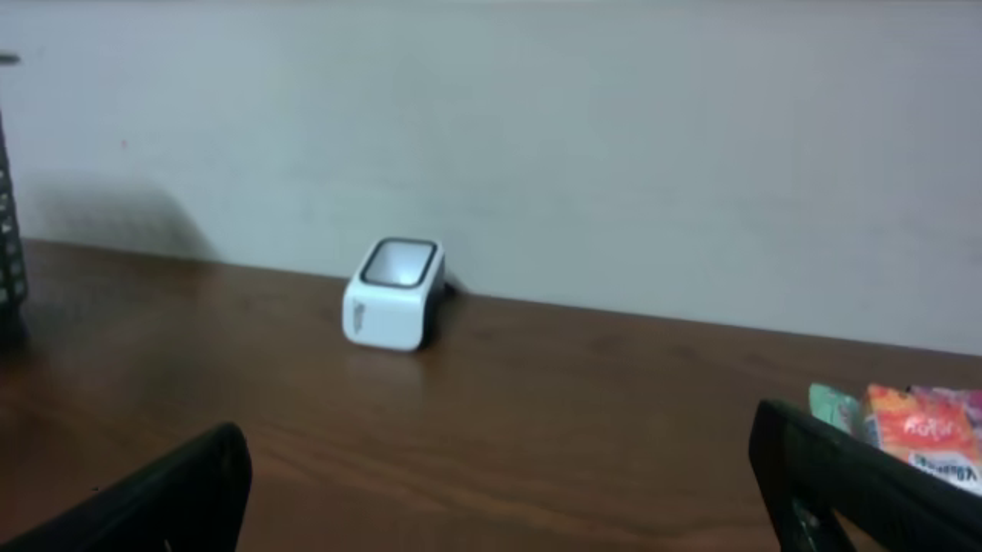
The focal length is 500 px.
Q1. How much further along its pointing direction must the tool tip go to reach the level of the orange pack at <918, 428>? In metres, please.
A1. 0.187 metres

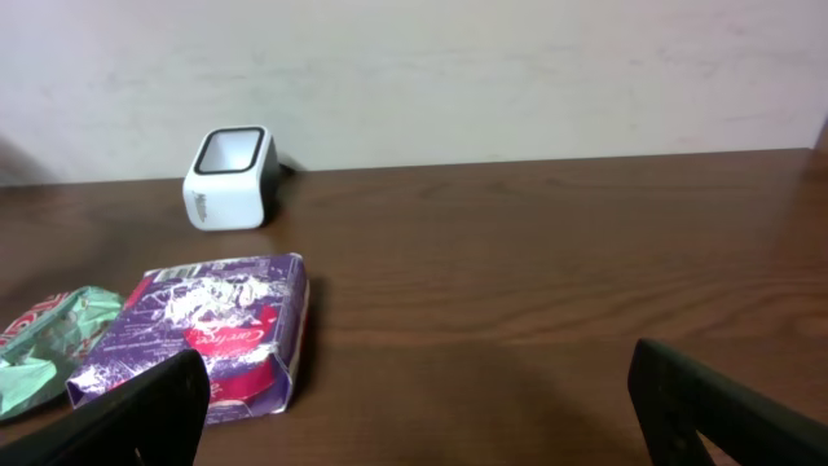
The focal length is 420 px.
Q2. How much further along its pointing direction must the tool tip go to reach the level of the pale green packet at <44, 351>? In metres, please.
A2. 0.150 metres

